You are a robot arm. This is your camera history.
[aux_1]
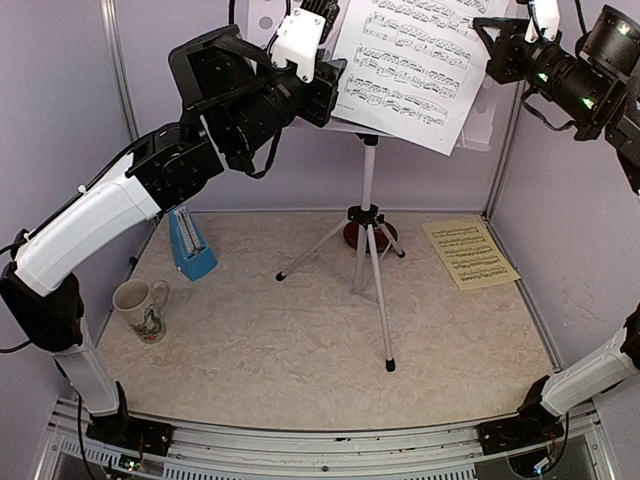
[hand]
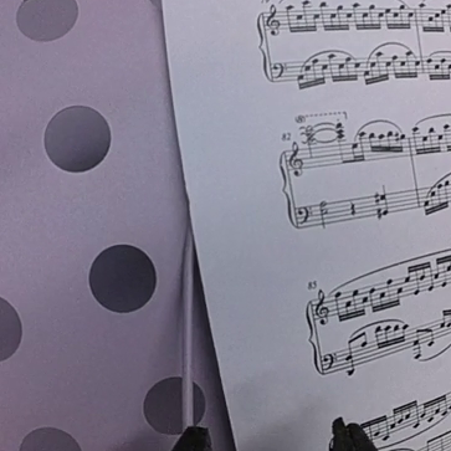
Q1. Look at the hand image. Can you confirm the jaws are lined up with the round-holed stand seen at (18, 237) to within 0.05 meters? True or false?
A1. False.

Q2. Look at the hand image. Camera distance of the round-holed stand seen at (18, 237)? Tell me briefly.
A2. Looks like 0.111 meters.

